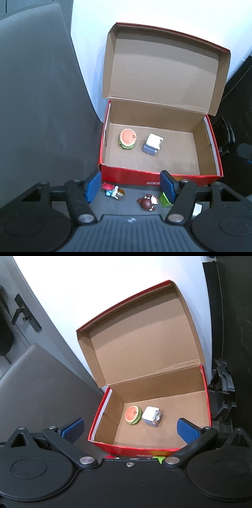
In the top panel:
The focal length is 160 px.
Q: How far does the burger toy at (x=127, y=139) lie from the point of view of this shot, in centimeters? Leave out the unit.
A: 46.1
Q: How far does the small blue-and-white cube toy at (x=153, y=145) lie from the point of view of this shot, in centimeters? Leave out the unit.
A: 44.6
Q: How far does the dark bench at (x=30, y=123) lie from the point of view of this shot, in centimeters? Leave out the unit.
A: 18.7
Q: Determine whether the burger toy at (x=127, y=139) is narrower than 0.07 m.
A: yes
